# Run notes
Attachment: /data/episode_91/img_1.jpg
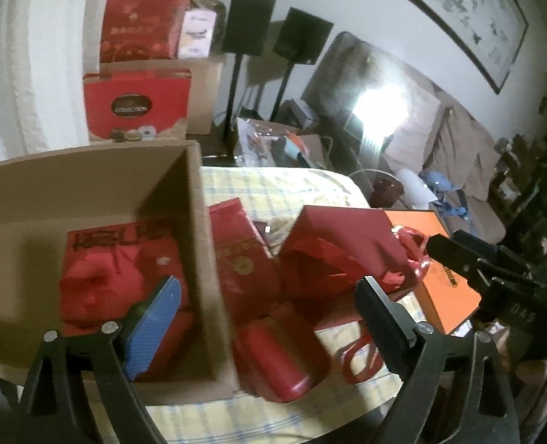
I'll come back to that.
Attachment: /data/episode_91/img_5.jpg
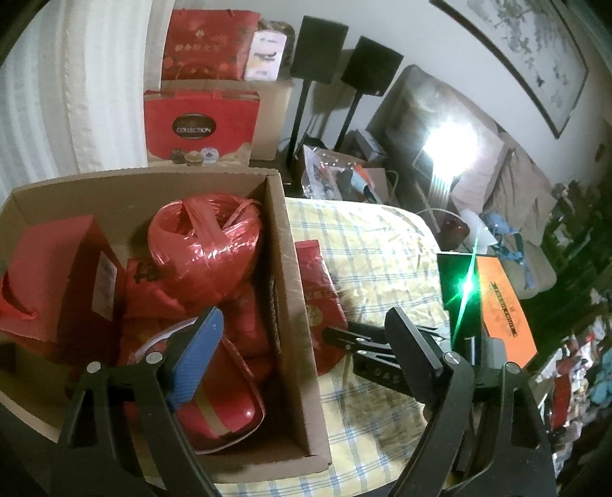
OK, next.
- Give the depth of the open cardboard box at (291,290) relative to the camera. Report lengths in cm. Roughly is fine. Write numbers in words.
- Fifteen centimetres.
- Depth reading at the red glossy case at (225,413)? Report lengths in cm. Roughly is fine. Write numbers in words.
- Eleven centimetres.
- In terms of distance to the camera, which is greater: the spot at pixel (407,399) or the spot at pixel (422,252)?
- The spot at pixel (422,252).
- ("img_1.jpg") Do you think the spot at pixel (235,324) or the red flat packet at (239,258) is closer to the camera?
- The spot at pixel (235,324).
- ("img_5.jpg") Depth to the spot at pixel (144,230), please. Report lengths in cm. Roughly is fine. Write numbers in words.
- Twenty-three centimetres.
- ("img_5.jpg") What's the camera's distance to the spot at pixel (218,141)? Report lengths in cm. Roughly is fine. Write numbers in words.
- Fifty-five centimetres.
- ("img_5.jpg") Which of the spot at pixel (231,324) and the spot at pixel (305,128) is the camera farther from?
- The spot at pixel (305,128).
